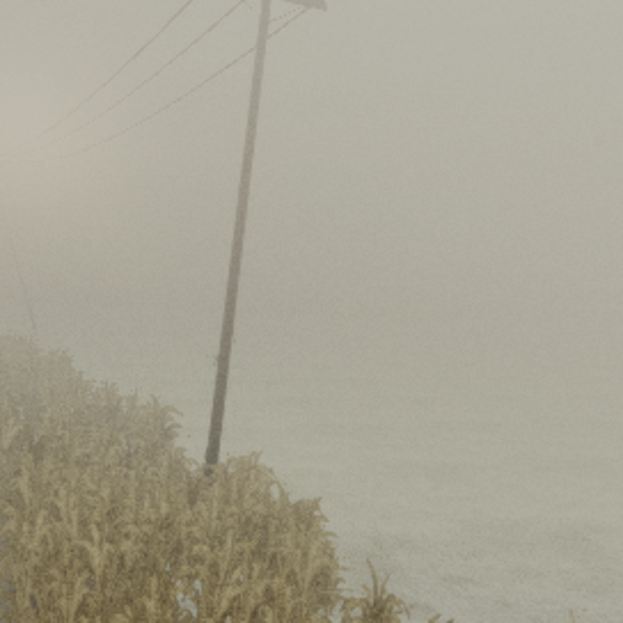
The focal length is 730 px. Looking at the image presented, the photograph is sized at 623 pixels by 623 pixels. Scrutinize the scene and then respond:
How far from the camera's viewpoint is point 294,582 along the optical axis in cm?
1222

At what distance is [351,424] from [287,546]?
17020 millimetres

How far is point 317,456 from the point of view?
24.0 m

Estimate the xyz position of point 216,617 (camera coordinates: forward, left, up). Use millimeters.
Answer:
(10361, 1364, -4124)

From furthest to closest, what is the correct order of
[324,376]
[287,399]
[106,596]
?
[324,376], [287,399], [106,596]

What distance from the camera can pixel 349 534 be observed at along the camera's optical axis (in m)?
17.1

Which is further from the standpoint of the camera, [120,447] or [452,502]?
[452,502]

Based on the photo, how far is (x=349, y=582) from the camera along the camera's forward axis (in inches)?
569

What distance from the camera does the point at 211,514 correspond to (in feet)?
43.8

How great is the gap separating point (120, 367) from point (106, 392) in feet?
57.6

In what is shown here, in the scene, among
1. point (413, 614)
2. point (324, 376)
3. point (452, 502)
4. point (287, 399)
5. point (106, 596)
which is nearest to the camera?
point (106, 596)

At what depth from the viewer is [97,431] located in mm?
18618

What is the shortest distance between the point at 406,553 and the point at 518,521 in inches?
167

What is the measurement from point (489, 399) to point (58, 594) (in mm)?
30055

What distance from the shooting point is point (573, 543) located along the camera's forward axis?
17867 millimetres

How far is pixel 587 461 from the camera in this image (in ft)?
87.3

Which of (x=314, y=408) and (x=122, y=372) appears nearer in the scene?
(x=314, y=408)

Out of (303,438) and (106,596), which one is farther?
(303,438)

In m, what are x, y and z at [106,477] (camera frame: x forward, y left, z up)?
(15.70, 4.46, -3.51)

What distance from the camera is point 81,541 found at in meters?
10.9
